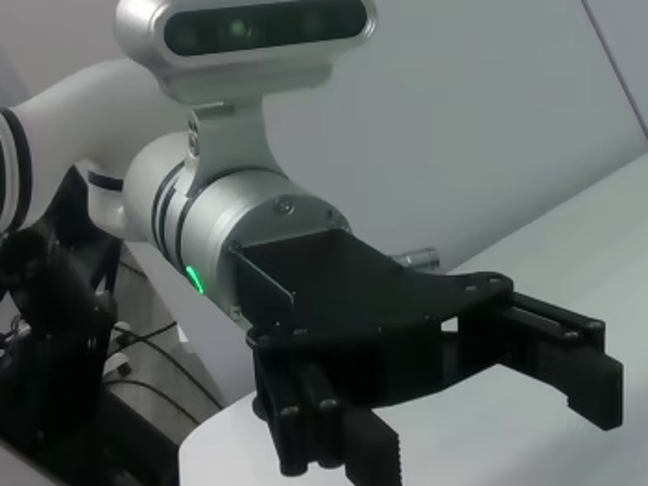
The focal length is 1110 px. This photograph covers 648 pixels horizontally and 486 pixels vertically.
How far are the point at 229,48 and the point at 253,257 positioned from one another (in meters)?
0.079

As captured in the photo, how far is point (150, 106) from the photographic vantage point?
574mm

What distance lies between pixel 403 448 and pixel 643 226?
0.234 meters

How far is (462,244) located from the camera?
0.890m

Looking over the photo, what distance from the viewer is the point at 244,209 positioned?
447 mm

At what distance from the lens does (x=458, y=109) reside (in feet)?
2.844

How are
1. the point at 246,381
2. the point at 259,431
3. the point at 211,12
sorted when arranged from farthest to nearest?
1. the point at 246,381
2. the point at 259,431
3. the point at 211,12

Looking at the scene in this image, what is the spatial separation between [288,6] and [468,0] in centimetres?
44.5

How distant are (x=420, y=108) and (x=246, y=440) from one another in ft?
0.928

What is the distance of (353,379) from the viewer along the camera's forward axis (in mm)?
361

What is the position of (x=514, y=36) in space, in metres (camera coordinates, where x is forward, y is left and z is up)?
(0.860, -0.148, 0.162)

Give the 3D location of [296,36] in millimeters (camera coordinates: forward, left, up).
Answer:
(433, 11, 80)

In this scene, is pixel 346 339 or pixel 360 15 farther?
pixel 360 15

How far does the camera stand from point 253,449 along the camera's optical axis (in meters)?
0.760

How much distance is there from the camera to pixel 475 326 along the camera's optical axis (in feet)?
1.260

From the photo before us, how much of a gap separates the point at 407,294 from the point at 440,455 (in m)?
0.251

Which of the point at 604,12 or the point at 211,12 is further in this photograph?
the point at 604,12

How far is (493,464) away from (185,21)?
11.19 inches

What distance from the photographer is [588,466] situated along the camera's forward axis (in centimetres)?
51.8

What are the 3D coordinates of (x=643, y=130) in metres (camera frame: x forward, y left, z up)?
(0.896, -0.262, 0.092)

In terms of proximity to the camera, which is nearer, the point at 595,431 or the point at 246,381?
the point at 595,431

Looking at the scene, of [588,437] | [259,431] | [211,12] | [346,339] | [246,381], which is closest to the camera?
[346,339]

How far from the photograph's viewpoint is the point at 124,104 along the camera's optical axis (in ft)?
1.872
